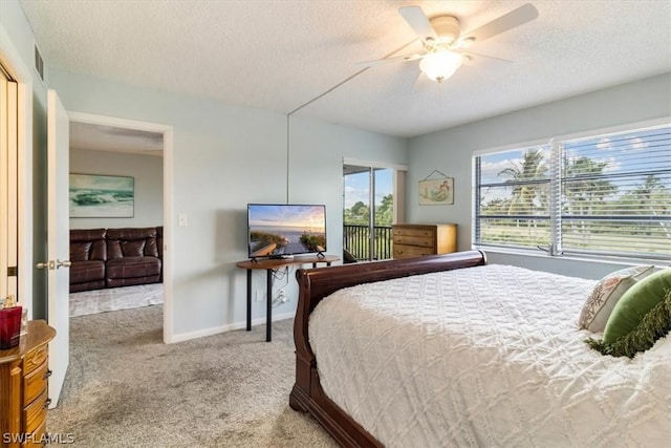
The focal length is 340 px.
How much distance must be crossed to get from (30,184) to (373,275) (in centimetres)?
215

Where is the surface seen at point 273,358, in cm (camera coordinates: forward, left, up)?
(291, 53, -115)

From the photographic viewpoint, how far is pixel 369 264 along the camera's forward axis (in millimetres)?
2279

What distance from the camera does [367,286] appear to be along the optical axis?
6.81 ft

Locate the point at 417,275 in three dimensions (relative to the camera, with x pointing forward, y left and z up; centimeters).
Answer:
(246, -60, -37)

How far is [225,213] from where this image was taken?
3.62 m

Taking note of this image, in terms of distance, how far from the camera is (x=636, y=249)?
3.10 metres

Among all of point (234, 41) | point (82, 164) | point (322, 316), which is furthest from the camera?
point (82, 164)

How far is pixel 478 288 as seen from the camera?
6.81 ft

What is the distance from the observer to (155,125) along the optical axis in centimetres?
320

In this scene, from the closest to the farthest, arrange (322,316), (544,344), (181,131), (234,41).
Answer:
1. (544,344)
2. (322,316)
3. (234,41)
4. (181,131)

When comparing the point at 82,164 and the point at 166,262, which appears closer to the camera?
the point at 166,262

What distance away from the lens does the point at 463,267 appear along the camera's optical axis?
286 centimetres

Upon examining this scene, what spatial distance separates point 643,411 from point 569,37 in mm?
2314

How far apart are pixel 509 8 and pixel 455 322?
1.80 m

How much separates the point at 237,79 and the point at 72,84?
1.35m

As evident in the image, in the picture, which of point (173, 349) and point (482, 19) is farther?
point (173, 349)

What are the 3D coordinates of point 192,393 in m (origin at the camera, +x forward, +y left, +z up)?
(2.32, 0.98, -1.16)

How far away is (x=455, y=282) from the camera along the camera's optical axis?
2.22 meters

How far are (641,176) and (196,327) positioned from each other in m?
4.42

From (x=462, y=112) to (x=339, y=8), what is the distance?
2444 millimetres

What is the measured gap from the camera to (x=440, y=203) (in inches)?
186

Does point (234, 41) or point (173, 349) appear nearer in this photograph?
point (234, 41)
